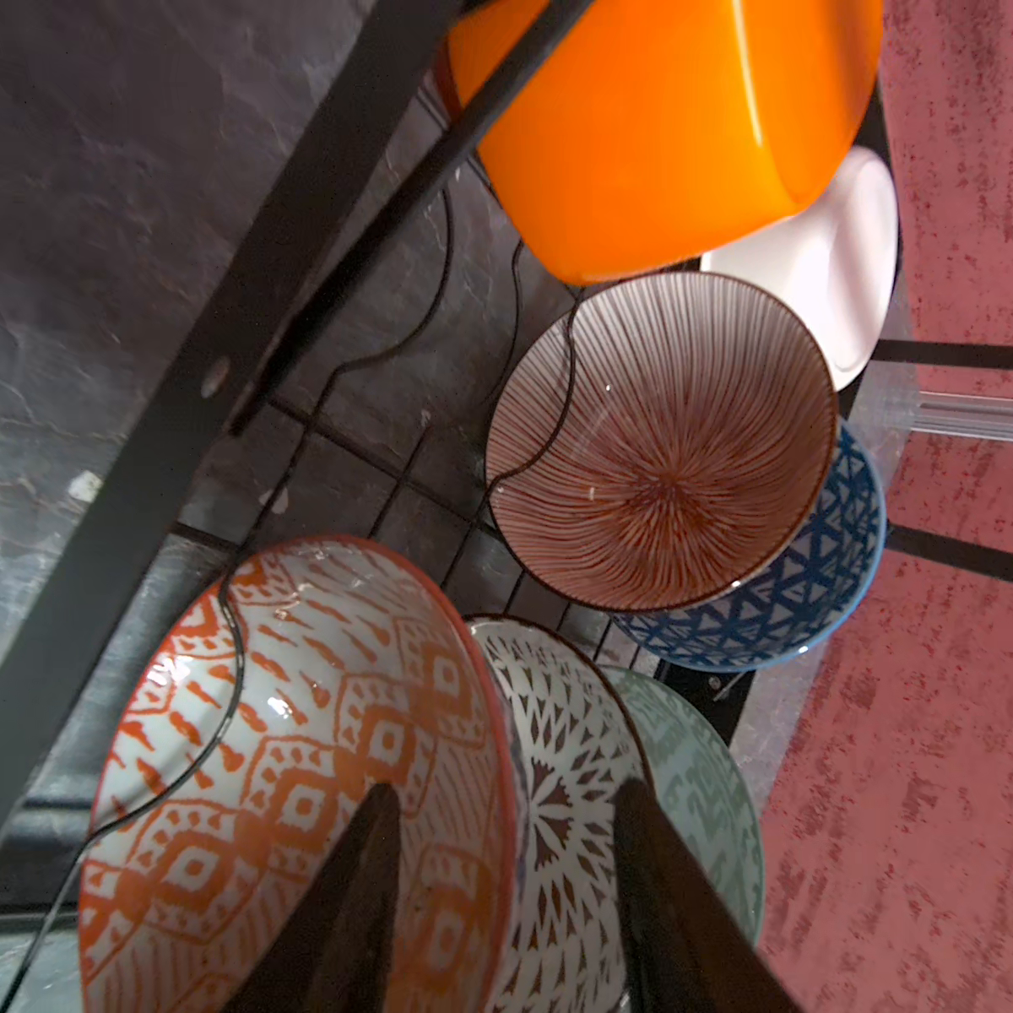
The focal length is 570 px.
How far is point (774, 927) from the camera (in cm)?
58.1
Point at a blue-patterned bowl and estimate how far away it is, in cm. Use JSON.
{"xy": [761, 624], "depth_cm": 21.8}
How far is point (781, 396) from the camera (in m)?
0.191
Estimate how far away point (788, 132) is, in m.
0.143
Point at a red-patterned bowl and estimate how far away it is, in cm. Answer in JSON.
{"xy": [666, 497], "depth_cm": 22.4}
